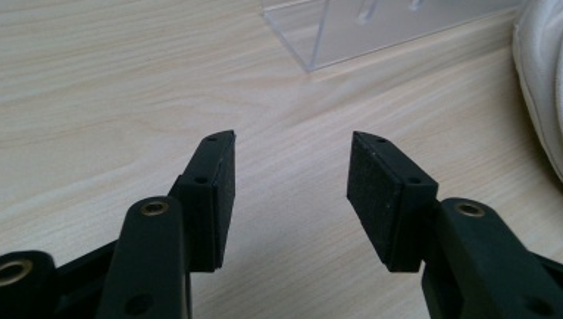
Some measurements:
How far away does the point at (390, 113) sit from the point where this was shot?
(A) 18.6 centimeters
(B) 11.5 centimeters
(A) 18.6 centimeters

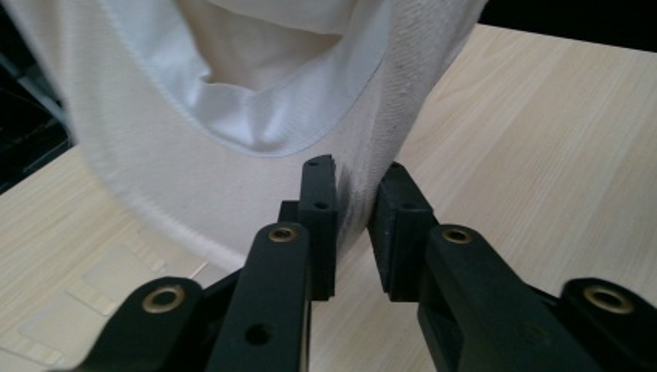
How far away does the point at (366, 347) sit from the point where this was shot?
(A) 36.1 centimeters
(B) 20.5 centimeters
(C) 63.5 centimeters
(B) 20.5 centimeters

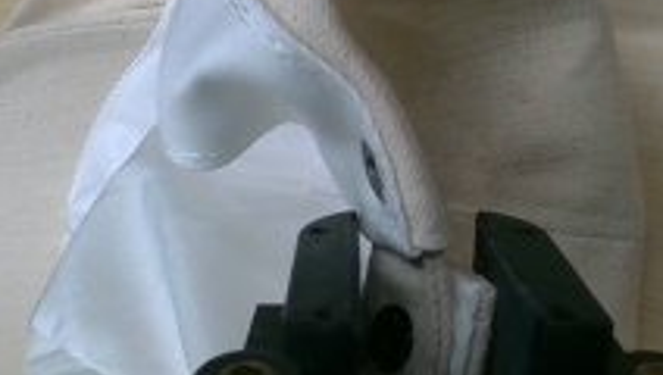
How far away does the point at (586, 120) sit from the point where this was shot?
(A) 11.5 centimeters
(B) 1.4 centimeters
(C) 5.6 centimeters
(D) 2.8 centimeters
(A) 11.5 centimeters

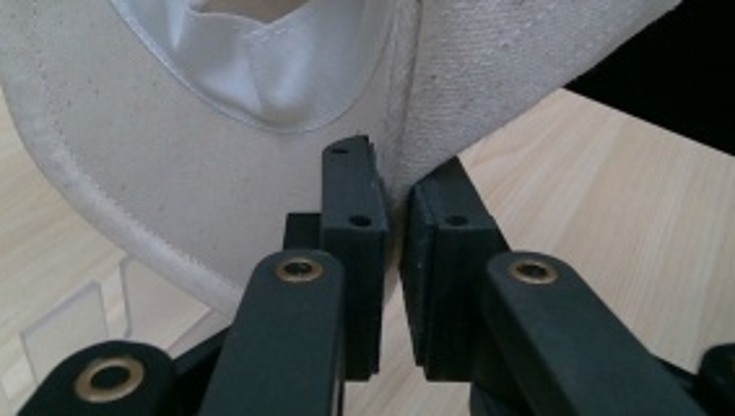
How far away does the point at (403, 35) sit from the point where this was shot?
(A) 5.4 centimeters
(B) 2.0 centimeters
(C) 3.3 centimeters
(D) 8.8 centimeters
(D) 8.8 centimeters

